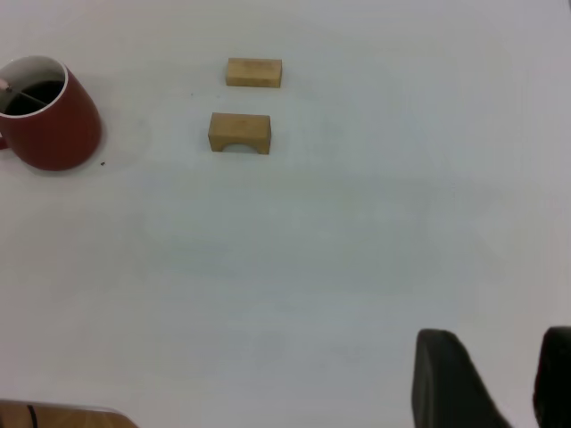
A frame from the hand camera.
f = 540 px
Compute the norm of the vector from the cup at pixel column 56, row 137 to the tan wooden block at pixel column 260, row 73. (in cm)
Answer:
22.5 centimetres.
To grasp the tan wooden block at pixel column 260, row 73, what opening width is needed in cm?
Answer:
3.0 centimetres.
Length of the tan wooden block at pixel column 260, row 73 in cm?
Answer:
6.0 centimetres.
Say which is nearer to the lens: the cup or the tan wooden block at pixel column 260, row 73.
Answer:
The cup.
